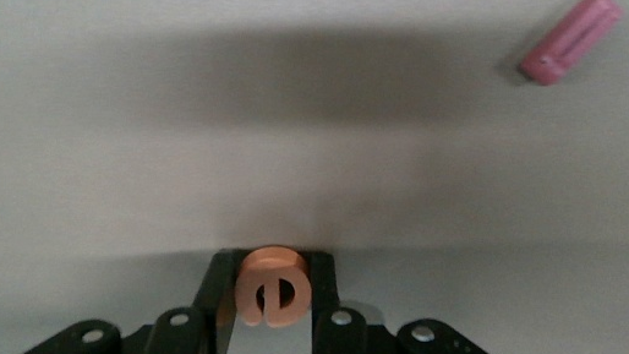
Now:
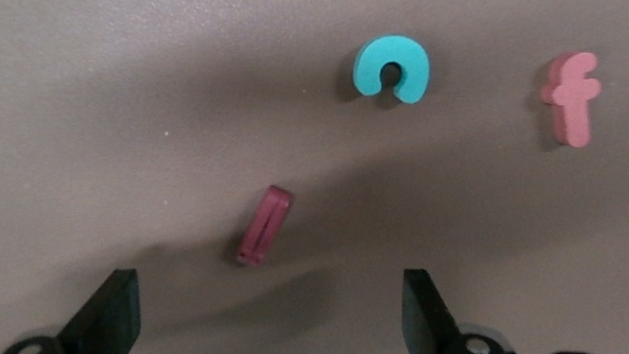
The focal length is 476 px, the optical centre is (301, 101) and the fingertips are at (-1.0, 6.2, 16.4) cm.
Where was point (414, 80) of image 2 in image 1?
out of view
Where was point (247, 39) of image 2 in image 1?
out of view
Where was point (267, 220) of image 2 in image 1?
[589, 28]
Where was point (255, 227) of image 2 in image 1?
[568, 33]
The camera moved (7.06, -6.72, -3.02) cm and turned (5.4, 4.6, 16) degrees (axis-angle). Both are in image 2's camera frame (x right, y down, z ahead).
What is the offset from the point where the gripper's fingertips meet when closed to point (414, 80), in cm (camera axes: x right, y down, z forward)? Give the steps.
In image 1: out of view, so can't triangulate
Depth ≈ 15.8 cm
Right of the camera = (x − centre x) × depth / focal length = (414 − 301) × 15.8 / 476 = 3.8 cm
Down from the camera = (y − centre y) × depth / focal length = (80 − 101) × 15.8 / 476 = -0.7 cm
From the fingertips = (right, down, depth) − fingertips = (3.8, -0.7, 15.8) − (-1.0, 6.2, 16.4) = (4.8, -6.9, -0.6) cm
Between the fingers? no
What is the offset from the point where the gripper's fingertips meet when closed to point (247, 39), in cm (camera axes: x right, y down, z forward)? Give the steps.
In image 1: out of view, so can't triangulate
Depth ≈ 15.8 cm
Right of the camera = (x − centre x) × depth / focal length = (247 − 301) × 15.8 / 476 = -1.8 cm
Down from the camera = (y − centre y) × depth / focal length = (39 − 101) × 15.8 / 476 = -2.1 cm
From the fingertips = (right, down, depth) − fingertips = (-1.8, -2.1, 15.8) − (-1.0, 6.2, 16.4) = (-0.8, -8.3, -0.6) cm
Between the fingers? no
